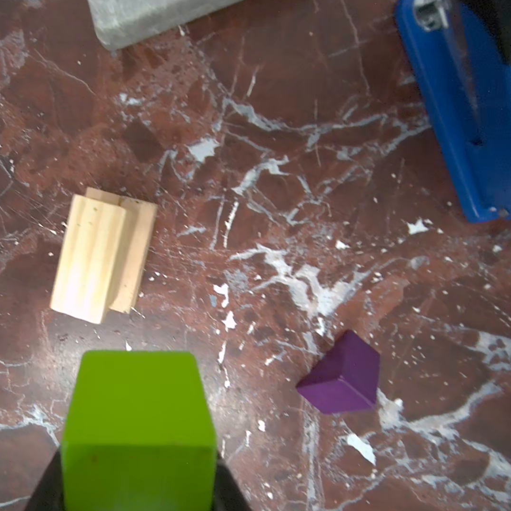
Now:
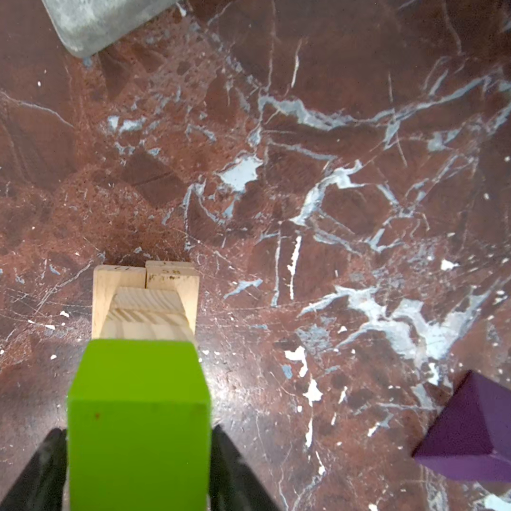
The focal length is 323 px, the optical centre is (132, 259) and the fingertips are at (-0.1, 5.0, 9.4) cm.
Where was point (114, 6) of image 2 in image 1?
[131, 20]
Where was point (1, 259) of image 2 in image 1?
[29, 177]
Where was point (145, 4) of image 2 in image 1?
[152, 22]
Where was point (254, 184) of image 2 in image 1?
[211, 158]
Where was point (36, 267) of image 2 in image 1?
[52, 187]
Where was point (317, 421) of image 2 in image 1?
[229, 344]
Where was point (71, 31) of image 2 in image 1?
[102, 31]
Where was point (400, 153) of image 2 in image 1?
[316, 156]
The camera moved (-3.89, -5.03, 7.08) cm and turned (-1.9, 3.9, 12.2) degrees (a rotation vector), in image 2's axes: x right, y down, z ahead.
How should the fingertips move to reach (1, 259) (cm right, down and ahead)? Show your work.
Same point in image 1: (29, 177)
Lens distortion: small, but non-square pixels can throw off triangulation
Depth by eye ≈ 18.3 cm
Right of the camera = (x − centre x) × depth / focal length = (1 − 132) × 18.3 / 323 = -7.4 cm
Down from the camera = (y − centre y) × depth / focal length = (259 − 259) × 18.3 / 323 = 0.0 cm
From the fingertips = (right, down, depth) − fingertips = (-7.4, 0.0, 18.3) − (-0.1, 5.0, 9.4) = (-7.3, -5.0, 8.9) cm
Between the fingers? no
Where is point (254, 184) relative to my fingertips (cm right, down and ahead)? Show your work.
Same point in image 1: (211, 158)
Lens distortion: small
Corrected for the turn = (211, 158) rotated by (1.9, -3.9, -12.2) degrees = (165, 135)
Parallax in x = 165 − 254 = -89 px
Pixels from centre = 165 − 132 = 33 px
Depth = (focal length × move right − pixels from centre × move ahead) / parallax = (323 × (-3.89) − 33 × 7.08) / (-89) = (-1256.47 − 233.64) / (-89) = -1490.11 / (-89) = 16.7 cm
Right of the camera ≈ 6.3 cm
Down from the camera ≈ -3.7 cm
From the fingertips = (right, down, depth) − fingertips = (6.3, -3.7, 16.7) − (-0.1, 5.0, 9.4) = (6.4, -8.7, 7.3) cm
Between the fingers? no
